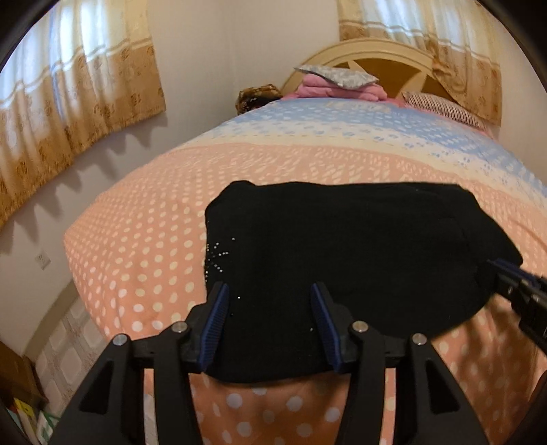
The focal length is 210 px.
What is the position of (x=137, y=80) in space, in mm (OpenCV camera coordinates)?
(-782, -932, 823)

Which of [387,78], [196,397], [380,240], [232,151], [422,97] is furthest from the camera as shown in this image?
[387,78]

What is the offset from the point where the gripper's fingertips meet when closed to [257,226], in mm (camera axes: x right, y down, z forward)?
(-7, -40, 16)

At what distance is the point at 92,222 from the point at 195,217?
0.231 metres

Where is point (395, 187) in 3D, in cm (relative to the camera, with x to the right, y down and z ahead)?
(12.2, -4.6, 17.0)

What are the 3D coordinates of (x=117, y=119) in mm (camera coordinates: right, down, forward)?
(-841, -647, 821)

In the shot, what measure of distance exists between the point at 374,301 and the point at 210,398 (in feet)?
0.376

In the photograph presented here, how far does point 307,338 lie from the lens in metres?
0.096

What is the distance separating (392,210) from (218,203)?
14.5cm

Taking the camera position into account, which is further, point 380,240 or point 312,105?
point 312,105

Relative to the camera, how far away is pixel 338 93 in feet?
3.328

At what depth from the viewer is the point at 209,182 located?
29.3 cm

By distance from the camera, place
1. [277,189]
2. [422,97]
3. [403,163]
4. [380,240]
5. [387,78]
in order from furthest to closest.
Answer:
[387,78] > [422,97] > [403,163] > [277,189] > [380,240]

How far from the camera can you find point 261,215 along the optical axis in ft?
0.503

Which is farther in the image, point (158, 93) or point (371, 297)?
point (158, 93)

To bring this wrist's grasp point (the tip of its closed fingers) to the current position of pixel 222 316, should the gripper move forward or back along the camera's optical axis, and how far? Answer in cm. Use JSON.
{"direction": "back", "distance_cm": 3.3}

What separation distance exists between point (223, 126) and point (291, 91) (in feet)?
4.249

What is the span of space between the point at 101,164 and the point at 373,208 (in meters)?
1.318

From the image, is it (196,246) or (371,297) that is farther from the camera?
(196,246)

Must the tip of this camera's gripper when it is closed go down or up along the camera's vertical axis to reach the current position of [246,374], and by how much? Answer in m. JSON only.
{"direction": "down", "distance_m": 0.035}

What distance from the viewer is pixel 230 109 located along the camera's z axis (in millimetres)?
1716

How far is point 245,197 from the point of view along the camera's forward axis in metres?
0.170

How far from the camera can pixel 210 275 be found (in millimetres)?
127

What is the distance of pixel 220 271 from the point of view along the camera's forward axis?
0.416 ft

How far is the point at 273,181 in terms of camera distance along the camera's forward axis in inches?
10.85

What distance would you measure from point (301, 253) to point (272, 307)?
0.132 ft

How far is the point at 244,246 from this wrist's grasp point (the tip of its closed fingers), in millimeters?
31
